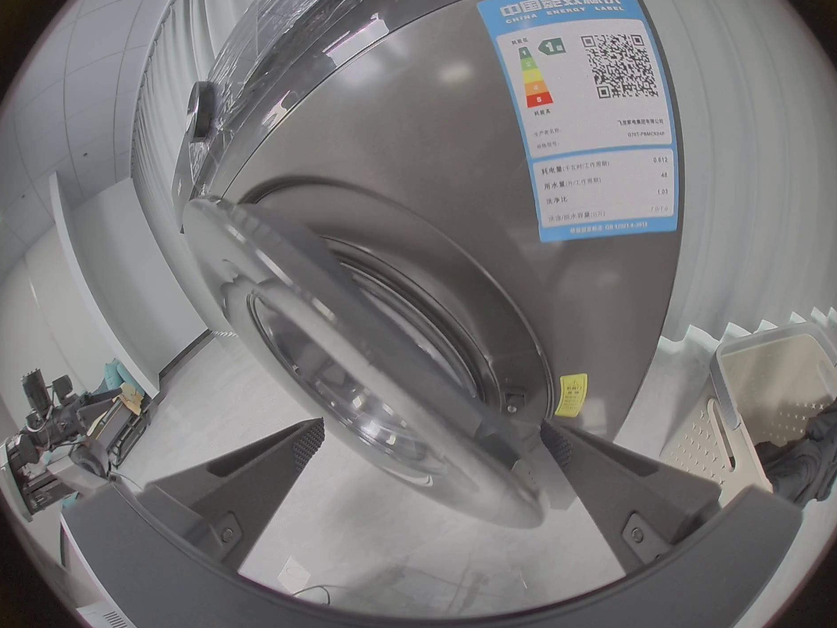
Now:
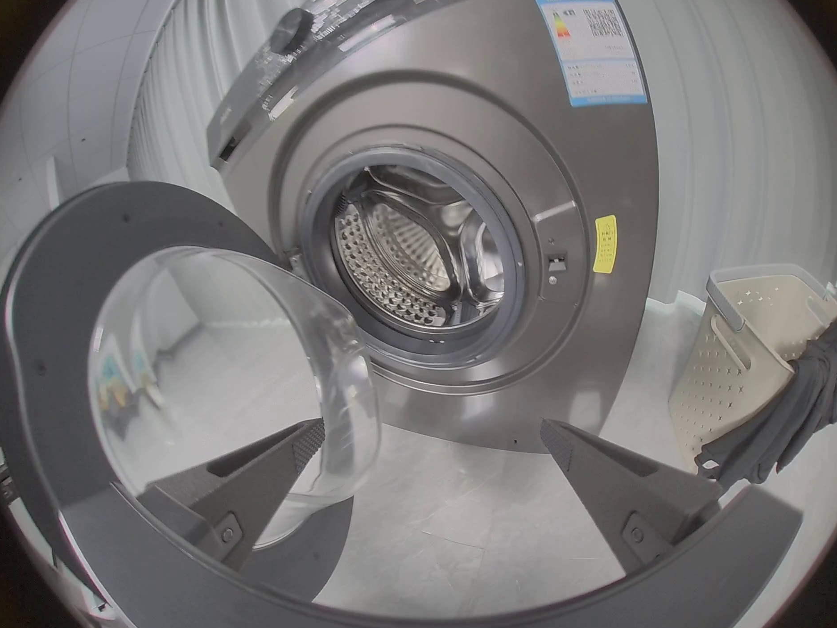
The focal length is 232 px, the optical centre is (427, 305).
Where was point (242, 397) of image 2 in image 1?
[248, 413]
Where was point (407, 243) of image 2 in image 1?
hidden
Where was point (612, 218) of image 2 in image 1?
[582, 376]
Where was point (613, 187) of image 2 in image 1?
[593, 342]
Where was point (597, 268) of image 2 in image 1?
[559, 412]
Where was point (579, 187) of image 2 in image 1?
[546, 339]
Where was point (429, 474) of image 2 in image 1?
[413, 511]
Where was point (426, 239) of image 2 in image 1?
hidden
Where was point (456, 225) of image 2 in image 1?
hidden
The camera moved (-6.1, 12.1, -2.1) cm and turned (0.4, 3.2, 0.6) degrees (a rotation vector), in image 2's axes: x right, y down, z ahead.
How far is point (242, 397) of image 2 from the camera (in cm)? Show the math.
Same point in image 1: (248, 413)
Lens distortion: too large to triangulate
Depth ≈ 94.2 cm
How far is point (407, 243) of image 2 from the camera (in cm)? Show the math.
Same point in image 1: hidden, so can't triangulate
Depth ≈ 60.5 cm
